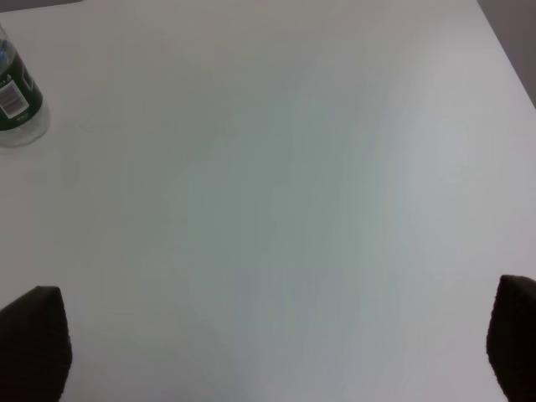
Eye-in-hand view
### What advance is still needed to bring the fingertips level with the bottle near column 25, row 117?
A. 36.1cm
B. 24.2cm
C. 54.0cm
A

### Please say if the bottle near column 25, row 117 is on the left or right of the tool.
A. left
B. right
A

